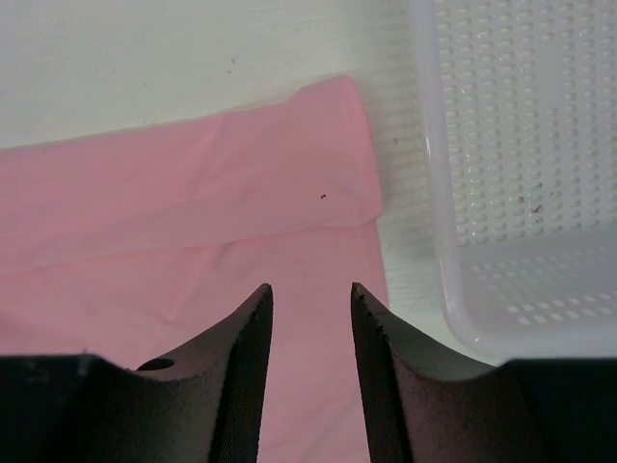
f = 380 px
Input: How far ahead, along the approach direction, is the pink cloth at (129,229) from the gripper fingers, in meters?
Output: ~0.118 meters
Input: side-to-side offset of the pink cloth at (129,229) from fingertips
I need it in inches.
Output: 5.9 inches left
